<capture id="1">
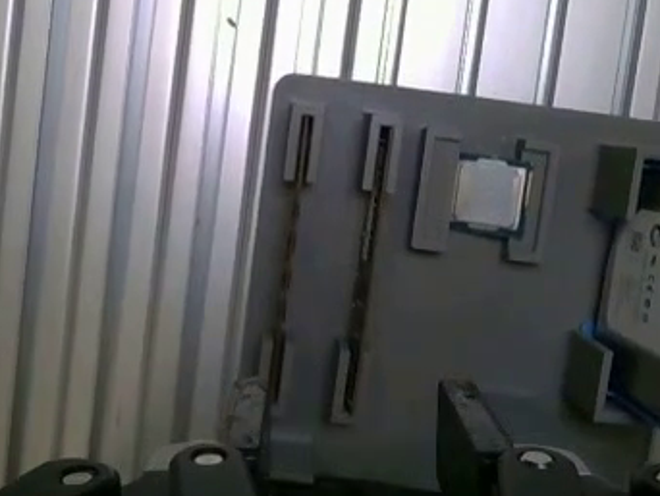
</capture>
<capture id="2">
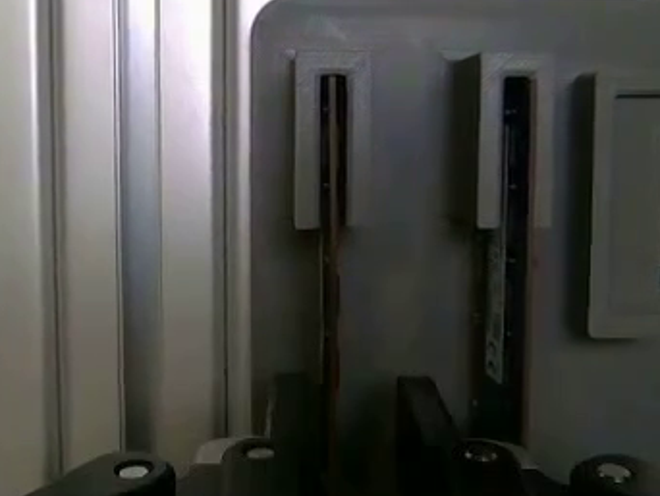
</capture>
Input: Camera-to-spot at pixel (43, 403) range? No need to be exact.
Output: 7 in
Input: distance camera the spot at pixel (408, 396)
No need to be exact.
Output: 6 in
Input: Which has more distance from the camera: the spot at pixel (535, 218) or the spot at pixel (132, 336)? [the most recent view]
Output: the spot at pixel (132, 336)
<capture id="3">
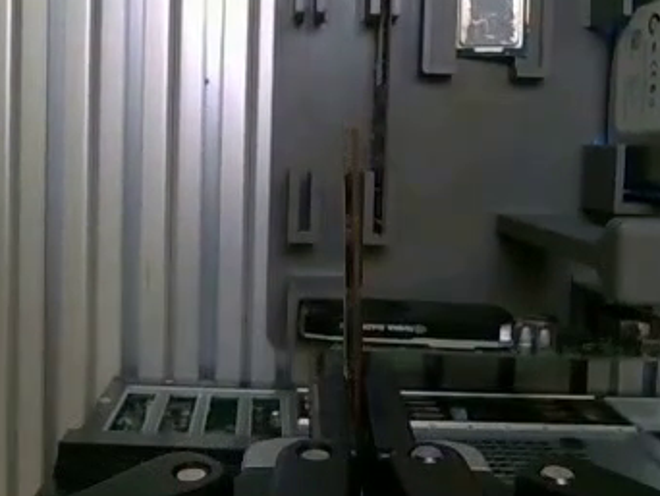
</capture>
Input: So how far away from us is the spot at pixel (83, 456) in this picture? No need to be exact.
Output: 10 in
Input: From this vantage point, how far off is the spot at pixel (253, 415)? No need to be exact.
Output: 14 in
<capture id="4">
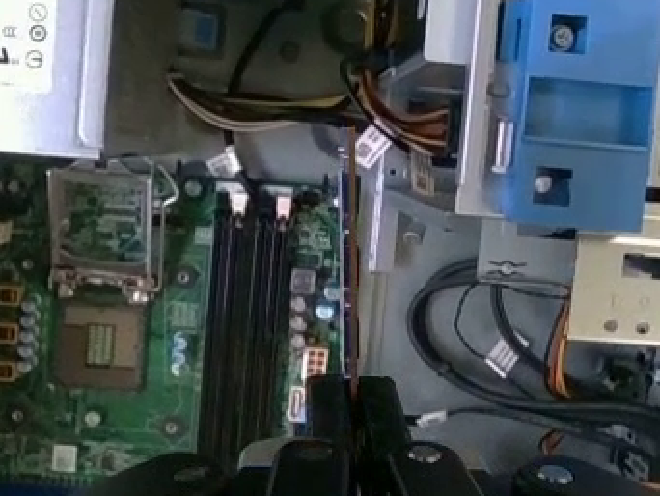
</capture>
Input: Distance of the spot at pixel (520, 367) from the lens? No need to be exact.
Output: 16 in
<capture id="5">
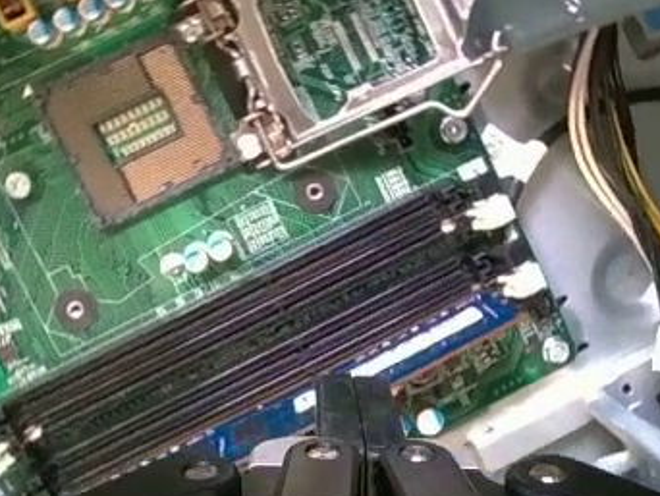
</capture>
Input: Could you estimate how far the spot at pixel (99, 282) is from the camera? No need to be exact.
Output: 8 in
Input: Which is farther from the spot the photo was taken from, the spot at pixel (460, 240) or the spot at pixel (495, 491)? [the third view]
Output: the spot at pixel (460, 240)
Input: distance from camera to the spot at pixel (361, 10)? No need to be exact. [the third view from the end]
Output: 15 in
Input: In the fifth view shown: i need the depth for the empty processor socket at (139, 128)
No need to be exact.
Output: 8 in
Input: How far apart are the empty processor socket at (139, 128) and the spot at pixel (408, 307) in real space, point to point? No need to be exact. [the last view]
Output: 4 in
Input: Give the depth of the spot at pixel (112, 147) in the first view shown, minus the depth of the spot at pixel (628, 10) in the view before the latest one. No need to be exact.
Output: 6 in
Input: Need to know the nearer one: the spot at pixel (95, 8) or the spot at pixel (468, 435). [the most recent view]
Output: the spot at pixel (95, 8)
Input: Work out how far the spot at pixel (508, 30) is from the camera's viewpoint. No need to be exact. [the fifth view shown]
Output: 7 in
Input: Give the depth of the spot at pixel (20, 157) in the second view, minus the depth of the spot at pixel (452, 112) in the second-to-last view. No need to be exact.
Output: -7 in
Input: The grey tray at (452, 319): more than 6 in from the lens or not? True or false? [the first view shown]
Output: true
